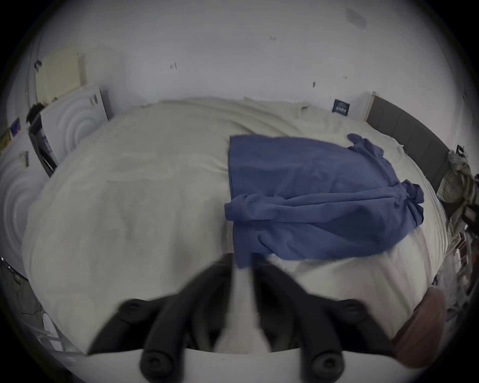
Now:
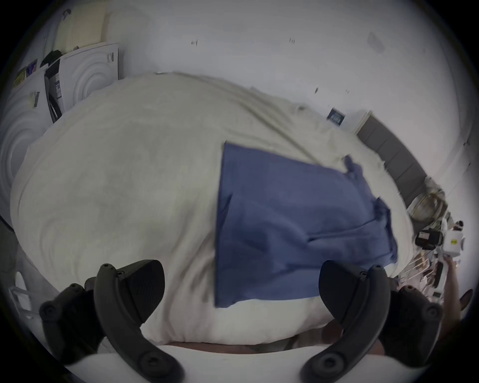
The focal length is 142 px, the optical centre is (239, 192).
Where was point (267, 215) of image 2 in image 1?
moved
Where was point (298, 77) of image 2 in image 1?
[291, 74]
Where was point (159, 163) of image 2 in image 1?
[138, 241]
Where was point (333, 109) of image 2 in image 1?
[336, 100]
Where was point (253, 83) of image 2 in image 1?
[246, 92]
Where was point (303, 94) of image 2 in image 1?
[301, 91]
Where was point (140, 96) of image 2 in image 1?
[121, 140]
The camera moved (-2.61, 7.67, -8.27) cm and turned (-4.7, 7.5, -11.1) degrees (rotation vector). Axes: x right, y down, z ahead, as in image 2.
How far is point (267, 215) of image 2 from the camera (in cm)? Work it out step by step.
In image 1: it moved, so can't triangulate
Depth ≈ 20.6 cm
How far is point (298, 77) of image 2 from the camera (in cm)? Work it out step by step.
In image 1: (291, 74)
Lens distortion: too large to triangulate
Depth ≈ 78.2 cm
